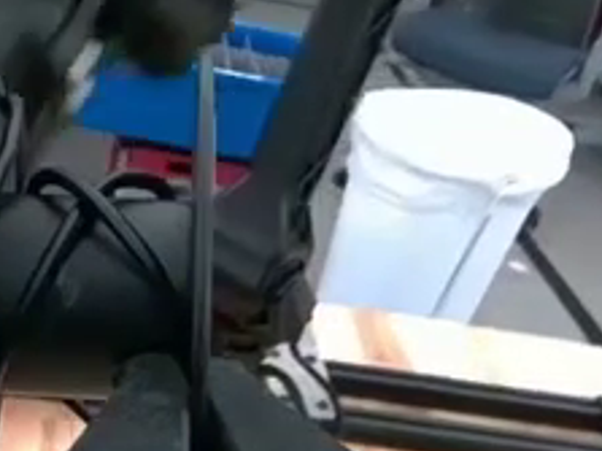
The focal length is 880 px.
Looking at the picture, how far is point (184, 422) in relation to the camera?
0.084 m

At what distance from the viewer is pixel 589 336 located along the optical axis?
2585 millimetres

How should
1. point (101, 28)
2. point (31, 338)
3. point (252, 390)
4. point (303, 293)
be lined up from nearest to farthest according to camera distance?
1. point (252, 390)
2. point (31, 338)
3. point (101, 28)
4. point (303, 293)

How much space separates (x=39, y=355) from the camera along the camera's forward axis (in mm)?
122

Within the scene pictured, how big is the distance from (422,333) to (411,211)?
102.5 centimetres

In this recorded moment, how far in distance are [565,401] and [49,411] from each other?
1.386 ft

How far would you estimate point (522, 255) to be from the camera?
9.582 ft

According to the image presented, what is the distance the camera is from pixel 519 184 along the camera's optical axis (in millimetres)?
1818

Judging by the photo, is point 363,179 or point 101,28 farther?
point 363,179

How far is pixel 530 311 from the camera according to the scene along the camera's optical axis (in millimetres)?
2628

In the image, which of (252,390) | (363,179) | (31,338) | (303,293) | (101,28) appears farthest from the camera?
(363,179)

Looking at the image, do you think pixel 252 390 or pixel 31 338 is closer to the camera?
pixel 252 390

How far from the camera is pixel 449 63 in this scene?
2.794 metres

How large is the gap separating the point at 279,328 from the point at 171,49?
0.983 ft

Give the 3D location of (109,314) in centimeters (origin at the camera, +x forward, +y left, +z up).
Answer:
(12.2, 2.7, -1.3)

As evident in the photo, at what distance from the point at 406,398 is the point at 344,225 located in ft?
4.137

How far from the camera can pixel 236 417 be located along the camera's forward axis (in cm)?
8.6

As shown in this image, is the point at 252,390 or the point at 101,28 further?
the point at 101,28

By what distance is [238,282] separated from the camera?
0.592 m

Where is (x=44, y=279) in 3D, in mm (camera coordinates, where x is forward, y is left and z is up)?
(122, 37, -8)

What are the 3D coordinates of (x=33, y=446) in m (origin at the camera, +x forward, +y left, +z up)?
(0.571, 0.182, -0.152)

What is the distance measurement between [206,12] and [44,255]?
0.266m

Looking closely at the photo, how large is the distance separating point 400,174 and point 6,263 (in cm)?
169.5
